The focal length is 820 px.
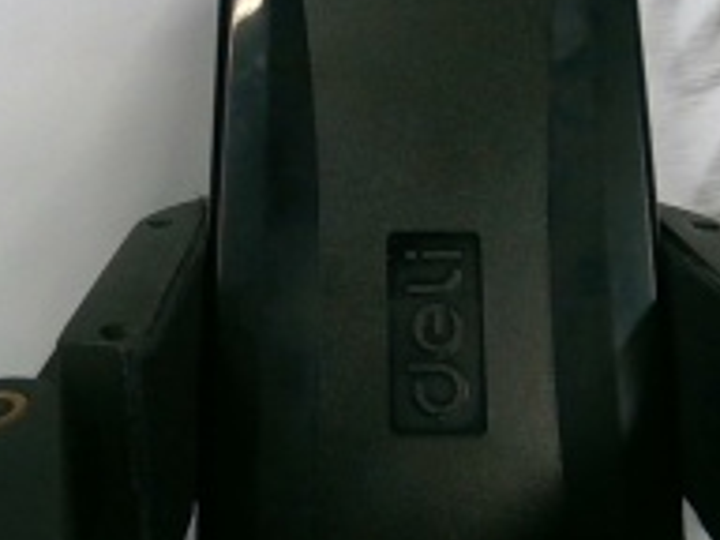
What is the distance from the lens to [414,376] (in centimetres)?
7.6

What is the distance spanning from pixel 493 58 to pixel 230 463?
0.047 m

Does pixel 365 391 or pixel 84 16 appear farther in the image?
pixel 84 16

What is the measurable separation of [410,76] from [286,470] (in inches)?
1.58

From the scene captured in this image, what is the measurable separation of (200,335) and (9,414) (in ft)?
0.066

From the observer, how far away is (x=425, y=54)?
0.082 meters

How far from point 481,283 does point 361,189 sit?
0.015m

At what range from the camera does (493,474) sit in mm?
74

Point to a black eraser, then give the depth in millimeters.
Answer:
[429,226], 79 millimeters

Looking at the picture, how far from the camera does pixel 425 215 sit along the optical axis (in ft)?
0.261

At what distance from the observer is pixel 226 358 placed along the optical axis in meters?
0.078

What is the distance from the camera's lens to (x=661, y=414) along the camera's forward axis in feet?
0.250

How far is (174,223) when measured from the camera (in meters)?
0.089

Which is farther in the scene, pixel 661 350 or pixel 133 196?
pixel 133 196

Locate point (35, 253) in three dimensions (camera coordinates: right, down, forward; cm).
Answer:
(-5.3, -0.3, 13.2)

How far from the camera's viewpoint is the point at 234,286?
0.079m

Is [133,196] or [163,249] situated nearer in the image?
[163,249]

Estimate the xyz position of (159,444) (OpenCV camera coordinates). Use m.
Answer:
(-0.017, 0.015, 0.070)
